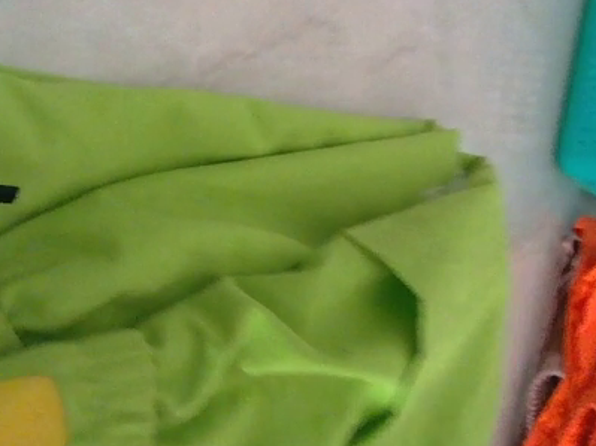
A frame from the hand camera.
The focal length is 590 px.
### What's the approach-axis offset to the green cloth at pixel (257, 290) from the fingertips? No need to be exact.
68 millimetres forward.

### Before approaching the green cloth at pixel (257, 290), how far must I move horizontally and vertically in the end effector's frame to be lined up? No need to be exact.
27 millimetres left; 26 millimetres down.

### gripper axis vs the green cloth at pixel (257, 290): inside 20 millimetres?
no

